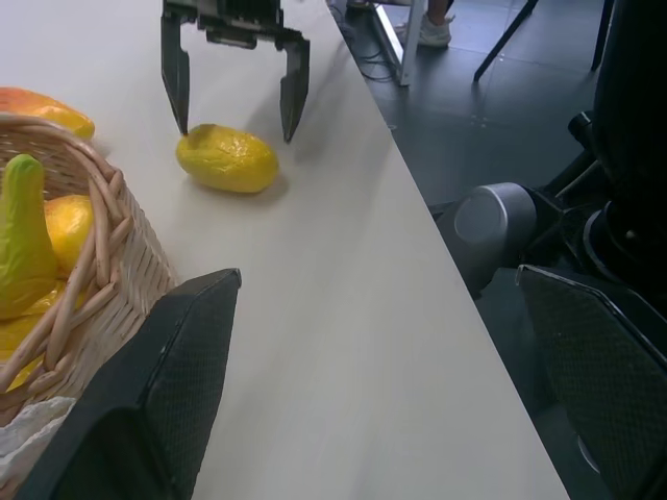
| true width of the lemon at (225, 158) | 1.7 inches |
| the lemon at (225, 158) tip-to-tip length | 3.0 inches |
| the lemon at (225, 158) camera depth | 11.5 inches |
